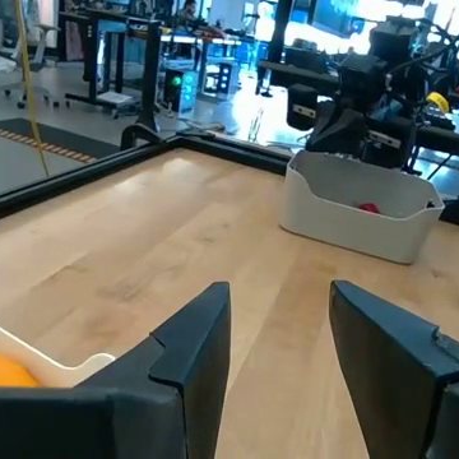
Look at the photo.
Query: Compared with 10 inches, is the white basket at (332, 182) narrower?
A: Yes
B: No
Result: A: Yes
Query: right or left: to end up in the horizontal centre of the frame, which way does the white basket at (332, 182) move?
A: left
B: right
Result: A: left
